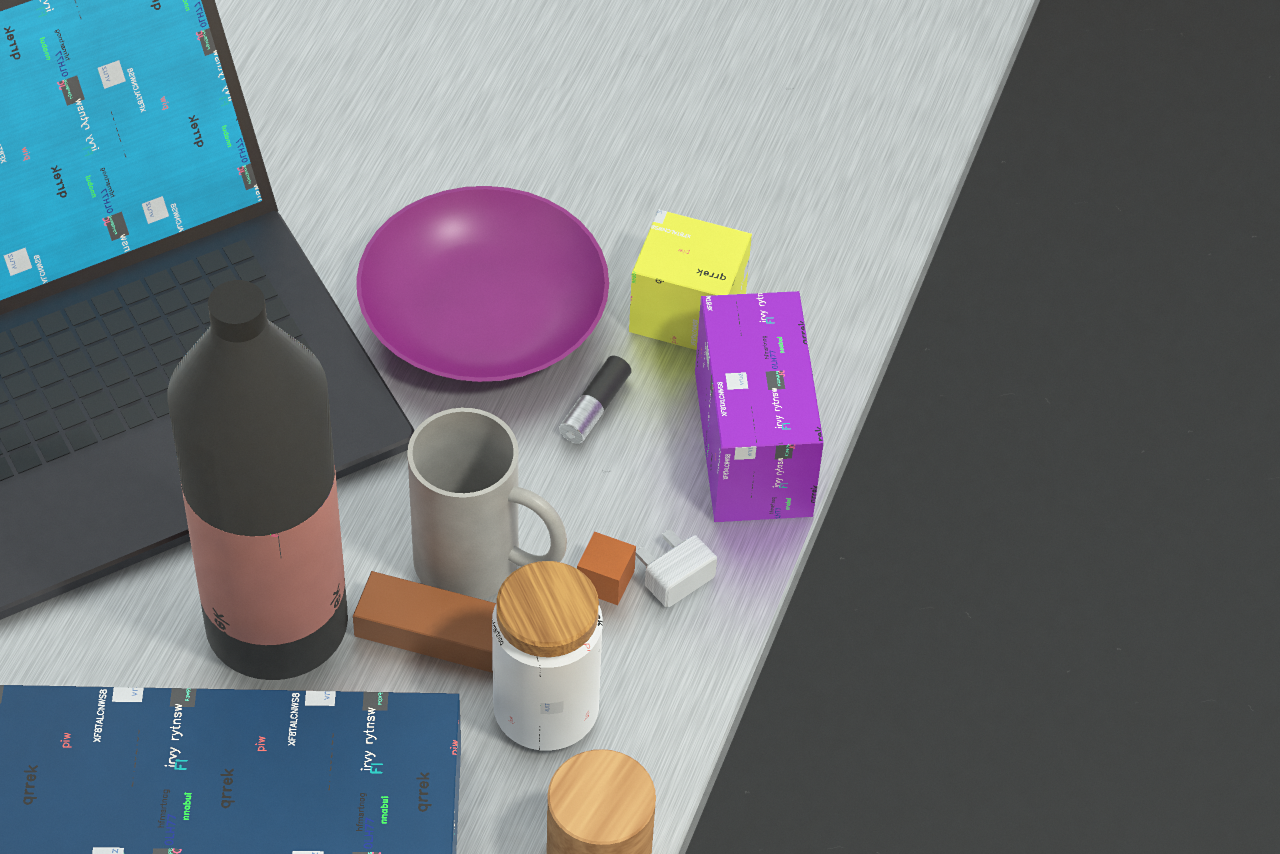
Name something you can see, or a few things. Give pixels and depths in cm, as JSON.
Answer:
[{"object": "box", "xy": [758, 406], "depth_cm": 177.6}, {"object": "mug", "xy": [474, 523], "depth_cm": 171.2}]

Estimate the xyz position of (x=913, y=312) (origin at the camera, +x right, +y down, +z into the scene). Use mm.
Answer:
(274, -115, 2866)

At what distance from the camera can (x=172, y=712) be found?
1.655 meters

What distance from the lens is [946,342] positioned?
2.845 meters

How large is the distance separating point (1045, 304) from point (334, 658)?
130.1cm

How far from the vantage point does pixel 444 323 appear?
6.251 ft

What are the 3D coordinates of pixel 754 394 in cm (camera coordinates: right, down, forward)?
(7.1, -2.0, 178.2)

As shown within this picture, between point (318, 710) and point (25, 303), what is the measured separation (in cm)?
40.4

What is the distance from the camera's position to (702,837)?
2.506 meters

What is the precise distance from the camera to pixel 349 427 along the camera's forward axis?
1842 millimetres

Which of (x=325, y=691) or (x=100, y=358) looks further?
(x=100, y=358)

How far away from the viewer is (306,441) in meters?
1.571

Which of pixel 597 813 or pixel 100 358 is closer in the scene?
pixel 597 813

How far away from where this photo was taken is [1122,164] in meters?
2.995

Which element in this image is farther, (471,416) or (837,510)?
(837,510)

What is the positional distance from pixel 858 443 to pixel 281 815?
123.9cm

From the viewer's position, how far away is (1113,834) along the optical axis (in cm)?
252.1

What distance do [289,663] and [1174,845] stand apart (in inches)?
41.96
